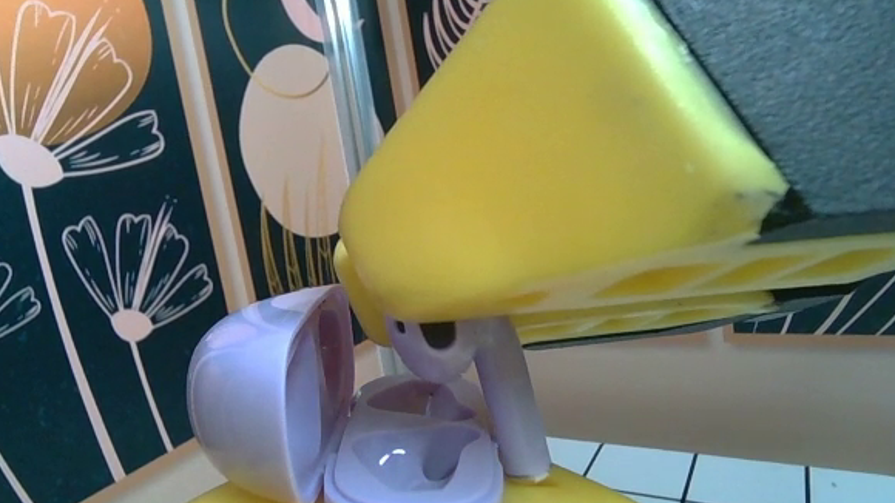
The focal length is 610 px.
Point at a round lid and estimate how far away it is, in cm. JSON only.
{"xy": [272, 377], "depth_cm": 6.4}
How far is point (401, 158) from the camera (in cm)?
6.1
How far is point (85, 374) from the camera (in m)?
0.541
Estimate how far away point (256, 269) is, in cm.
71.7
